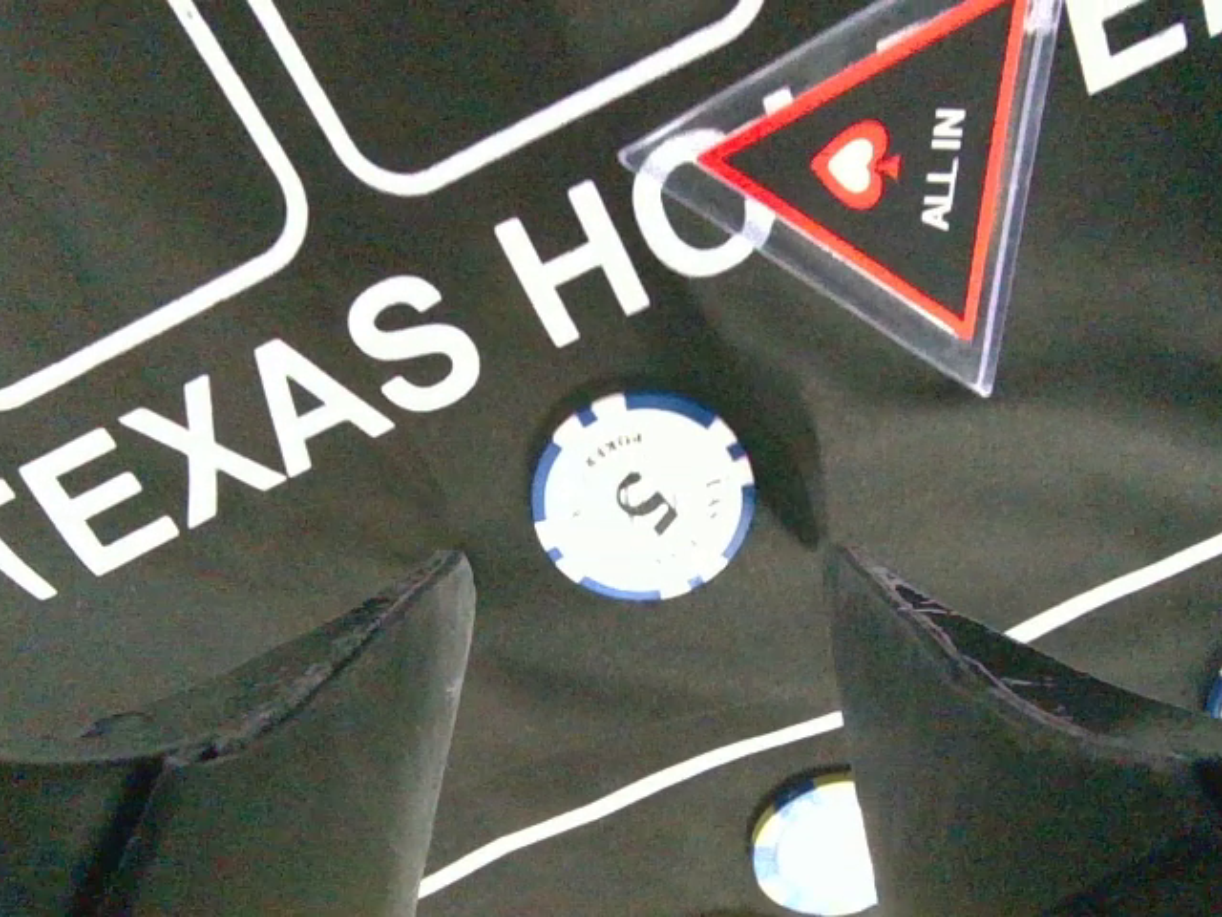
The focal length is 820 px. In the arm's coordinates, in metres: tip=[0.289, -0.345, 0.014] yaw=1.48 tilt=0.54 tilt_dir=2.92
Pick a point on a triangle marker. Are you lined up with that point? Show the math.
Triangle marker: pixel (896, 182)
Spot straight below the gripper: (636, 550)
Offset right in the picture ≈ 0.039 m
Offset up in the picture ≈ 0.065 m
Picture right, in the arm's axes = (cos(yaw), sin(yaw)) = (cos(1.48), sin(1.48)) = (0.091, 0.996)
Picture up, in the arm's axes = (-sin(yaw), cos(yaw)) = (-0.996, 0.091)
Move = offset right × picture right + offset up × picture up = 0.039 × (0.091, 0.996) + 0.065 × (-0.996, 0.091) = (-0.061, 0.045) m
New position = tip + move = (0.289, -0.345) + (-0.061, 0.045) = (0.228, -0.300) m
Length of the move = √((-0.061)² + 0.045²) = 0.076 m
Lined up (within 0.02 m)? 0.076 ≥ 0.02, so no
